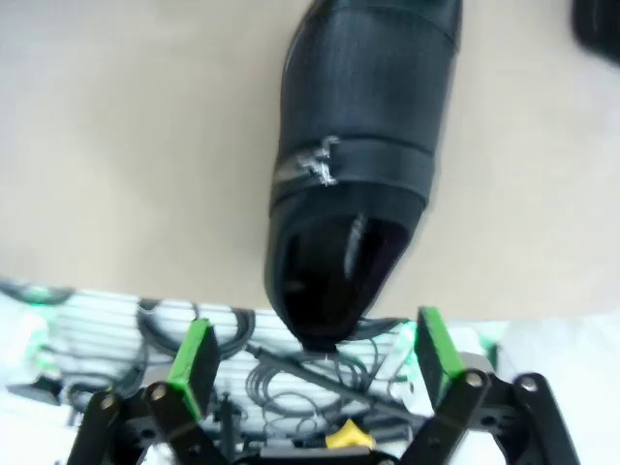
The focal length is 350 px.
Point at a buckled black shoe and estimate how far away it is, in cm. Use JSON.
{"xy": [366, 77], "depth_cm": 16.2}
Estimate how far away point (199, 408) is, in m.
0.10
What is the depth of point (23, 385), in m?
0.49
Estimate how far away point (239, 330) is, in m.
0.52
